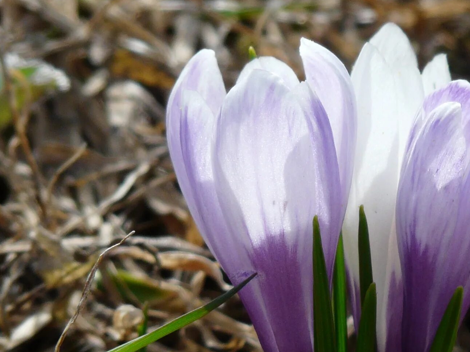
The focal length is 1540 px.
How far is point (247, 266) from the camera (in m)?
0.18
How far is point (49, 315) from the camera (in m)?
0.24
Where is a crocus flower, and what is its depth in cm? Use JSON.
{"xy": [269, 190], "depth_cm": 17.6}
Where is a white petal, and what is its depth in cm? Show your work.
Position in the image: (374, 165)
Endpoints: (374, 47), (378, 302)
Apparent size = √((378 − 374)² + (302 − 47)²) = 255 px
True size ≈ 3.1 cm
Depth = focal length × true size ÷ apparent size = 1540 × 3.1 ÷ 255 = 18.7 cm
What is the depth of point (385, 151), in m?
0.18
